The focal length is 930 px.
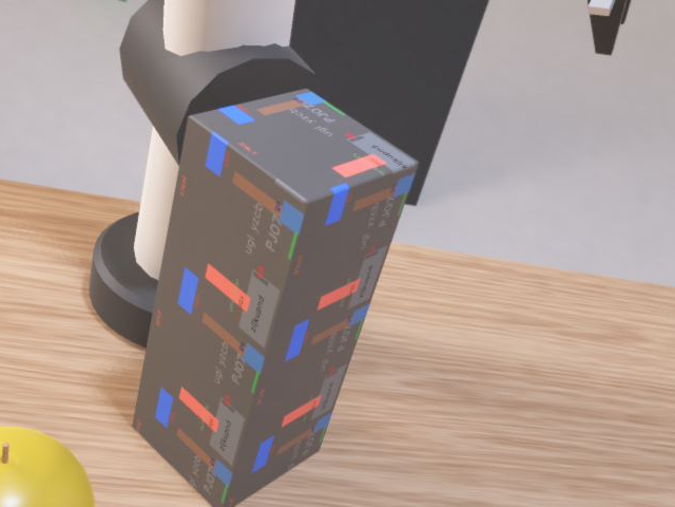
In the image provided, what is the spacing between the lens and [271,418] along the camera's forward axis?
454 millimetres

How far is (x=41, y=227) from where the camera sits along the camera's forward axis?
62.8cm

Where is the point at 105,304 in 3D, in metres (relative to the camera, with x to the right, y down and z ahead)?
(-0.137, 0.030, 0.555)

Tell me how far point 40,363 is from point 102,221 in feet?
0.487

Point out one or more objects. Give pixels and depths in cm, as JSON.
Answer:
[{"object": "box", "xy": [264, 287], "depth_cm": 40.0}]

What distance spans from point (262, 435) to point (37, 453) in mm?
110

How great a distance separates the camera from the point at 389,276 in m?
0.684

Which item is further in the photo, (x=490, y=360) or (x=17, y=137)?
(x=17, y=137)

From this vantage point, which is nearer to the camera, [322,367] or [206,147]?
[206,147]

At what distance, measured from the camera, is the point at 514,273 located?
2.396ft

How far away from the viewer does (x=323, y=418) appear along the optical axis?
1.652 feet

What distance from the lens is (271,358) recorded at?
41.9 centimetres

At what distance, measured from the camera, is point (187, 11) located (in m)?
0.462

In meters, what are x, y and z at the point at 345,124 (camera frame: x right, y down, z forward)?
(0.004, -0.060, 0.431)

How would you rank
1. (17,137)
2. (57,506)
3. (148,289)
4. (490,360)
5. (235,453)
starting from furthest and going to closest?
1. (17,137)
2. (490,360)
3. (148,289)
4. (235,453)
5. (57,506)

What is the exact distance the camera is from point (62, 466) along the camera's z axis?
0.393 meters

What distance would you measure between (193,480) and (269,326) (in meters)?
0.122

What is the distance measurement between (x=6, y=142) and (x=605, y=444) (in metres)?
1.979
